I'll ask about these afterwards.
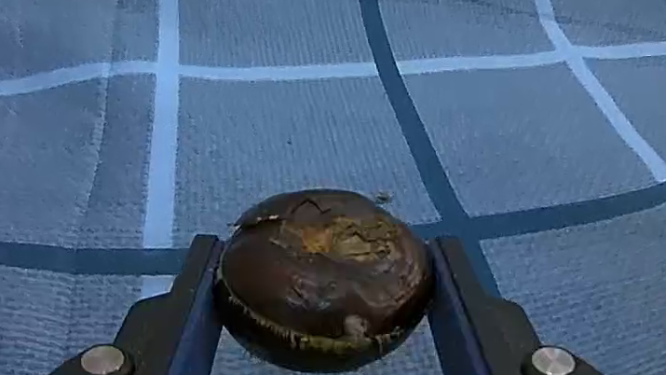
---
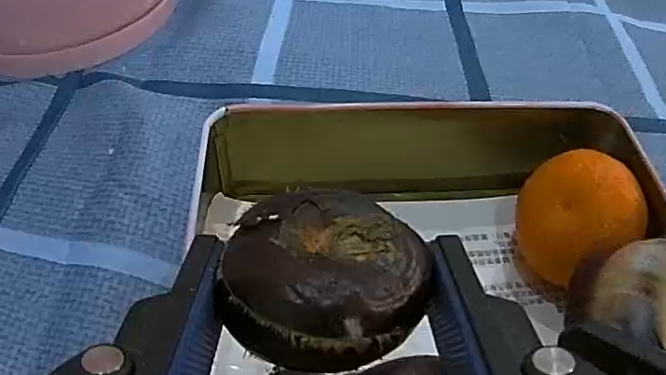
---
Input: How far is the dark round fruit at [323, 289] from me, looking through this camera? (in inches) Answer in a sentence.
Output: The dark round fruit at [323, 289] sits about 3.9in away.
